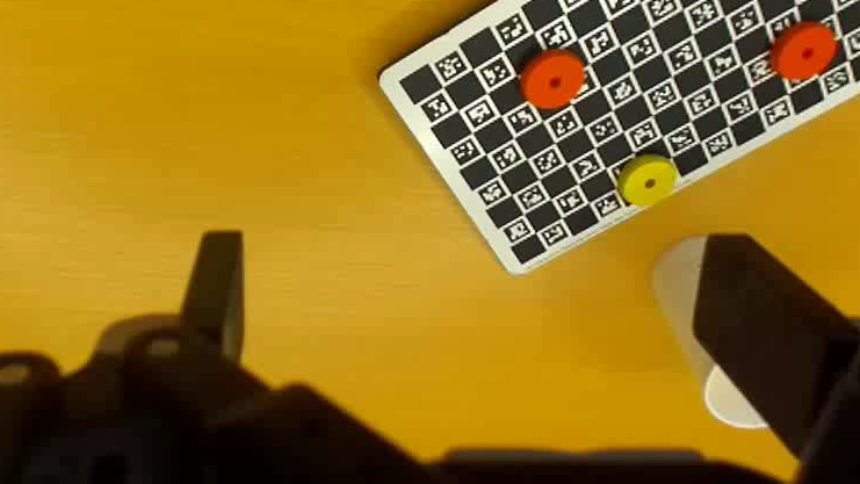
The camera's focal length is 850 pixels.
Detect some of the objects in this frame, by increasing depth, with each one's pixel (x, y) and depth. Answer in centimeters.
1. red disc: [550, 80]; 50.1 cm
2. red disc: [801, 51]; 51.3 cm
3. yellow disc: [645, 179]; 55.1 cm

